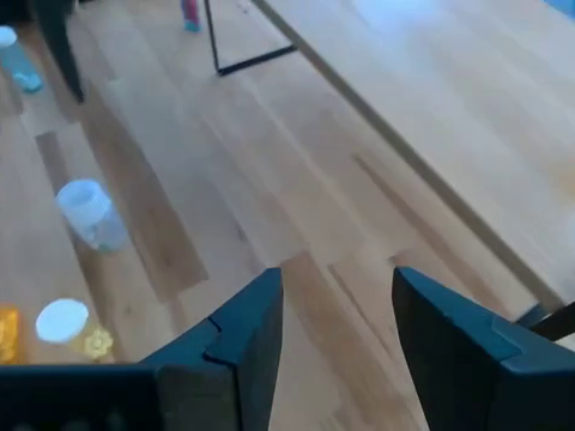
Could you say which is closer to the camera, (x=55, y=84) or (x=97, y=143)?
(x=97, y=143)

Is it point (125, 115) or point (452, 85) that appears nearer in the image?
point (452, 85)

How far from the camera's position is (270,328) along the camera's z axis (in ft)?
0.27

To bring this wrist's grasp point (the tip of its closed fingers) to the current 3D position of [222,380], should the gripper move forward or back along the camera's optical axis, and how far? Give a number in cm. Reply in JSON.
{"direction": "back", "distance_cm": 5.5}

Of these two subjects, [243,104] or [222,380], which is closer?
[222,380]

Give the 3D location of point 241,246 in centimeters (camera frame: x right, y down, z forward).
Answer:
(-3.9, 2.6, 33.6)

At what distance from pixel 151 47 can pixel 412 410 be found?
18.80 inches

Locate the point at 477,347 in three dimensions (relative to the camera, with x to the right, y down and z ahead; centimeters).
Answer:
(3.1, 2.2, 6.2)

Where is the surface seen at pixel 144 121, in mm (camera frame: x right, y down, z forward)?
(-149, -98, 413)

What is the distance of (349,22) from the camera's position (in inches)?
10.60

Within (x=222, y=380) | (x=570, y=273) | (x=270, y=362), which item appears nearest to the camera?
(x=222, y=380)

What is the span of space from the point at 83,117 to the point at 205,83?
134 millimetres

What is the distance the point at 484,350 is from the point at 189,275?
283 mm

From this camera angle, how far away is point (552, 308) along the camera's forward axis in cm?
16.4

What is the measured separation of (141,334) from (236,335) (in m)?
0.26

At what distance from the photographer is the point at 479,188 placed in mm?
194

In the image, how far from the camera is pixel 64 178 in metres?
0.37

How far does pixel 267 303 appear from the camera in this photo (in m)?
0.08

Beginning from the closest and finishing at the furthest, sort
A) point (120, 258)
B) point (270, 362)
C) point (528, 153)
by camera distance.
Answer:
point (270, 362) → point (528, 153) → point (120, 258)

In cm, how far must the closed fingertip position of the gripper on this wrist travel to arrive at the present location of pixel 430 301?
3.1

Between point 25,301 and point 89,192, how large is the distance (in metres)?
0.10

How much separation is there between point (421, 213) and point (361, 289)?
98 millimetres

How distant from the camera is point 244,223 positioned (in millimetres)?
348

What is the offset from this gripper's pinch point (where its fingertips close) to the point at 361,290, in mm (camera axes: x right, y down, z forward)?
(44, 43, 207)

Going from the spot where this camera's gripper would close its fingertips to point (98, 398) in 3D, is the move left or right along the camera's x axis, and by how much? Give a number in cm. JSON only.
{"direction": "left", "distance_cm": 3.4}

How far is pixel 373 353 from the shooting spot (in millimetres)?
288

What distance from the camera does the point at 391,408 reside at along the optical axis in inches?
10.55
